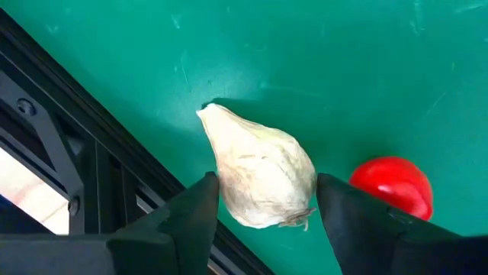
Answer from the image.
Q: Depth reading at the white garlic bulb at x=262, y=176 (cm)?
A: The depth is 10.1 centimetres.
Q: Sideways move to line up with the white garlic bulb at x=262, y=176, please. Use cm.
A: Looks like 0.3 centimetres to the left.
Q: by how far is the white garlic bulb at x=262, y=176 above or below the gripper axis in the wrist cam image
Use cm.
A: About 0.7 centimetres up.
